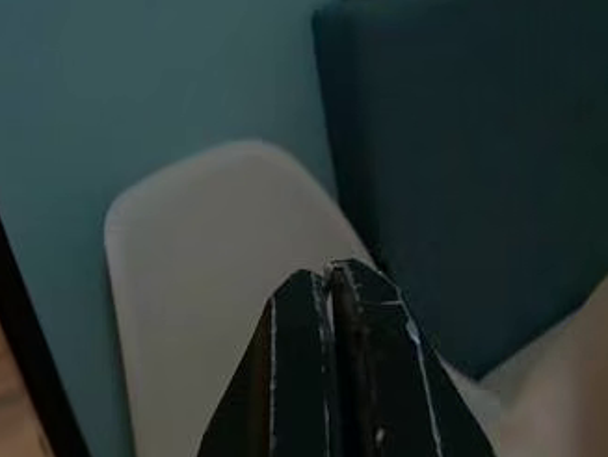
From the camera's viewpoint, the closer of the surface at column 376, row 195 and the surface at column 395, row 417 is the surface at column 395, row 417.
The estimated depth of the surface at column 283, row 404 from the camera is 8 cm.
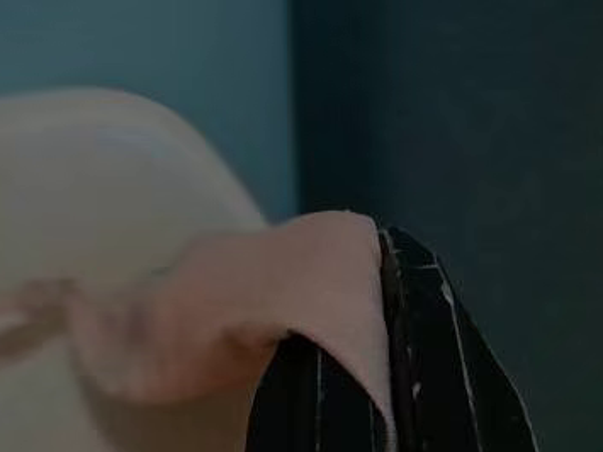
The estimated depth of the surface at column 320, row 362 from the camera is 8 cm.
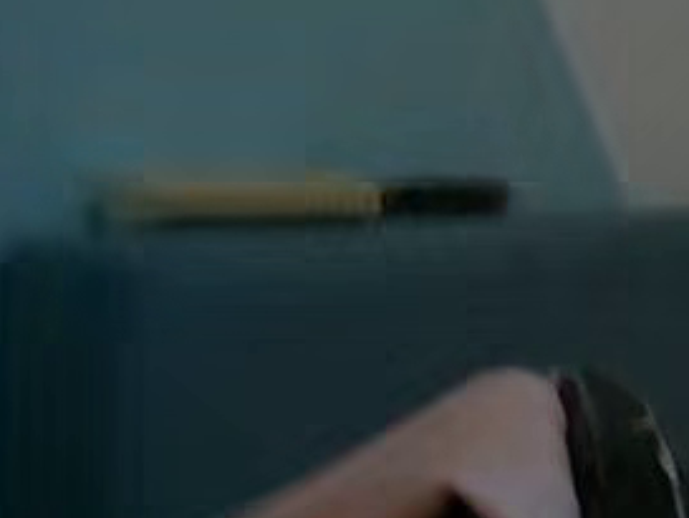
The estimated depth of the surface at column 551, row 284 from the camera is 78 cm.
